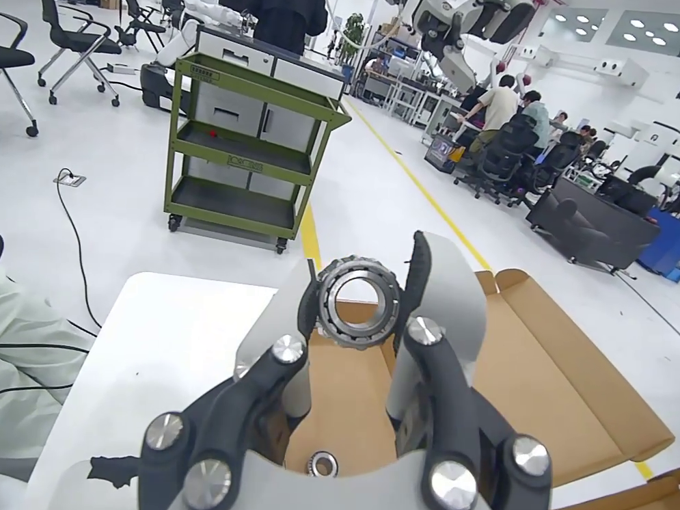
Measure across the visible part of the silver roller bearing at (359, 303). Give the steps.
Real size ≈ 3.4 cm
Endpoints: (359, 257), (359, 349)
Size in pixels = 349 − 257 = 92 px
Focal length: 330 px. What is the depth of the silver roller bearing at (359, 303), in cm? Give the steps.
Depth = focal length × real size ÷ size in pixels = 330 × 3.4 ÷ 92 = 12.2 cm
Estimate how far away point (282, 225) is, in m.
1.640
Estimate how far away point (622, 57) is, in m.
4.916
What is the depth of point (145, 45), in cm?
368.0
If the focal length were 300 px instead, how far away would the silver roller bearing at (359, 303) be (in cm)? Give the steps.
Depth = focal length × real size ÷ size in pixels = 300 × 3.4 ÷ 92 = 11.1 cm
